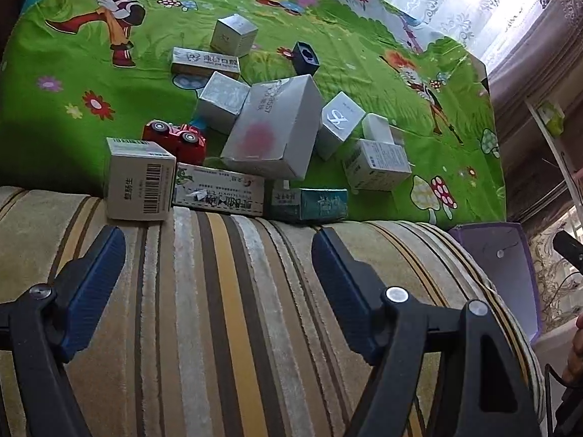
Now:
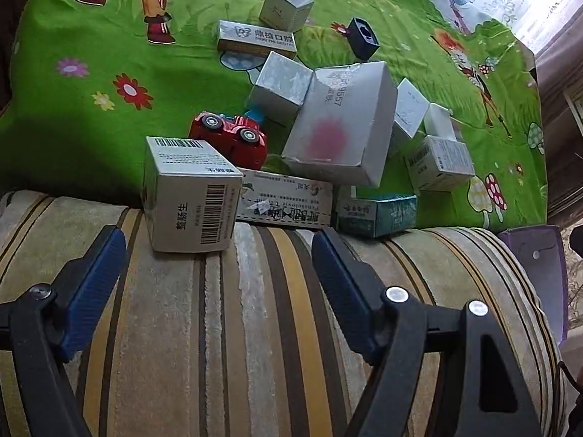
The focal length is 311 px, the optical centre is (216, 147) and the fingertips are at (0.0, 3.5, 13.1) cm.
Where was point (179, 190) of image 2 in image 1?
[126, 167]
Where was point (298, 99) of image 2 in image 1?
[235, 110]
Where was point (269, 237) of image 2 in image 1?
[205, 219]
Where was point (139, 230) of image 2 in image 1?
[97, 210]
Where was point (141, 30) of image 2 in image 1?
[107, 56]
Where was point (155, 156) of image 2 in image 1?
[111, 148]
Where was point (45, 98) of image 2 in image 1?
[27, 106]
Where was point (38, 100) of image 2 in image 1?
[21, 108]
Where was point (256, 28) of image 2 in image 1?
[205, 53]
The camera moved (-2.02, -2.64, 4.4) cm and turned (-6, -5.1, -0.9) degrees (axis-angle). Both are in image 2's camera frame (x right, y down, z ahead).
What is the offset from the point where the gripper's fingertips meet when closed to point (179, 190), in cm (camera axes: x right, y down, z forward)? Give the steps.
In image 1: (126, 167)
Lens distortion: small
Without the rotation = (126, 167) rotated by (6, 5.1, 0.9) degrees = (155, 133)
Parallax in y = 133 - 190 = -57 px
Pixels from centre = 133 - 147 = -14 px
Depth = (focal length × move down - pixels from centre × move ahead) / parallax = (311 × (-2.64) - (-14) × 4.4) / (-57) = (-821.04 - (-61.6)) / (-57) = -759.44 / (-57) = 13.3 cm
Right of the camera = (x - centre x) × depth / focal length = (179 - 216) × 13.3 / 311 = -1.6 cm
Down from the camera = (y - centre y) × depth / focal length = (190 - 147) × 13.3 / 311 = 1.8 cm
Offset = (right, down, depth) - fingertips = (-1.6, 1.8, 13.3) - (0.0, 3.5, 13.1) = (-1.6, -1.7, 0.2) cm
Would the fingertips close on that exact spot? maybe
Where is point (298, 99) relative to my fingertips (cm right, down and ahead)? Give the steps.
In image 1: (235, 110)
Lens distortion: too large to triangulate
Depth ≈ 23.2 cm
Right of the camera ≈ 6.3 cm
Down from the camera ≈ -3.7 cm
Offset = (right, down, depth) - fingertips = (6.3, -3.7, 23.2) - (0.0, 3.5, 13.1) = (6.3, -7.2, 10.1) cm
Would the fingertips close on that exact spot? no
